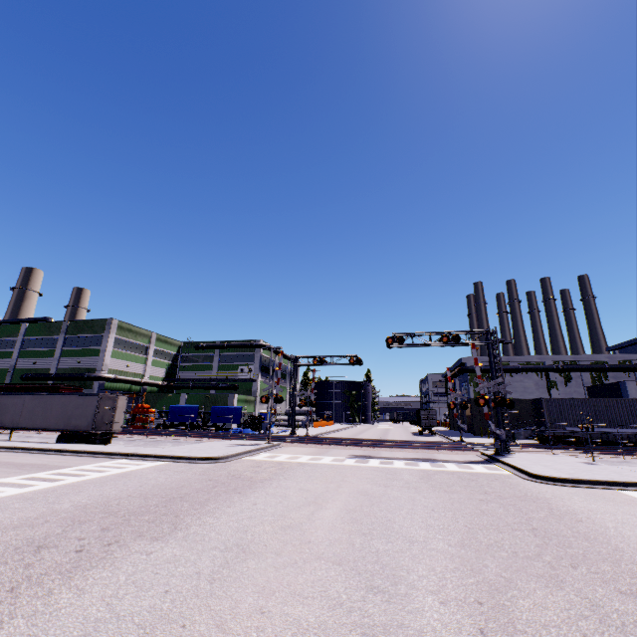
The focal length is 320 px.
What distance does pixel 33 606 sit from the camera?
439 cm

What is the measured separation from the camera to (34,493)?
33.6 feet

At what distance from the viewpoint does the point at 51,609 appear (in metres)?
4.33

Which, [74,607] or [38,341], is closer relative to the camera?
[74,607]

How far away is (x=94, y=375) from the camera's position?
4231cm

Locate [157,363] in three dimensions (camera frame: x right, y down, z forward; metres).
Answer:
(-27.43, 7.73, 54.34)

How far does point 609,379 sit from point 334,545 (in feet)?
169

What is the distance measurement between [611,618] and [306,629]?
13.9ft

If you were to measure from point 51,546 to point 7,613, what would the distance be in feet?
7.99

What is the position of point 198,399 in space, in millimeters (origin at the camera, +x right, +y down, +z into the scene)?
(-18110, 12249, 48094)

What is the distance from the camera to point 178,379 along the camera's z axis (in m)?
55.1

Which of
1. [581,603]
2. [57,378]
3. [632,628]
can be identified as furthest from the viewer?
[57,378]

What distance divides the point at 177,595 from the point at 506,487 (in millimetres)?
12651

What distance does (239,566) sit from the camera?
564 cm

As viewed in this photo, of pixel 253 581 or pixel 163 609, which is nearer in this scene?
pixel 163 609

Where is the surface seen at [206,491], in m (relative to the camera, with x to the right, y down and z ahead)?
(-3.85, 5.94, 10.96)

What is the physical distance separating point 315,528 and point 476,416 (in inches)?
1691

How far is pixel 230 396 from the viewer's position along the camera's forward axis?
46.8m

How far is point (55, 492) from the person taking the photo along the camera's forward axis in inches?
409

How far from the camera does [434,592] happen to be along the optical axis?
16.3ft

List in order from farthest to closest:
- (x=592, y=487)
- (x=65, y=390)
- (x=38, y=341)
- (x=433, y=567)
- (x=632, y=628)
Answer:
1. (x=38, y=341)
2. (x=65, y=390)
3. (x=592, y=487)
4. (x=433, y=567)
5. (x=632, y=628)

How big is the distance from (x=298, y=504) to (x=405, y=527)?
10.9 feet

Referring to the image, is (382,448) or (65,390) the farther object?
(65,390)
